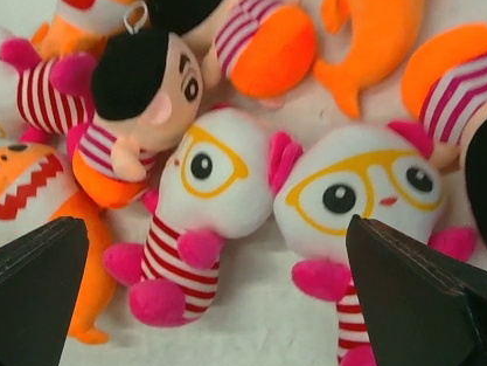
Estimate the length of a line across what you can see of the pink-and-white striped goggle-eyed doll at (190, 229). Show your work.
Physical size ≈ 16.8 cm
Endpoints: (134, 314), (261, 124)
Apparent size = √((261 − 134)² + (314 − 124)²) = 229 px
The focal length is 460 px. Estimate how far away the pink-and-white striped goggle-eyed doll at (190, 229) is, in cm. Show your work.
Depth = focal length × physical size / apparent size = 460 × 16.8 / 229 = 33.7 cm
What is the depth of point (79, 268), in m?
0.148
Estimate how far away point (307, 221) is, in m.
0.308
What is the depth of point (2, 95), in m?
0.470
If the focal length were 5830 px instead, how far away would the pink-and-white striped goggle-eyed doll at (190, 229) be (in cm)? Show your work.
Depth = focal length × physical size / apparent size = 5830 × 16.8 / 229 = 427.7 cm
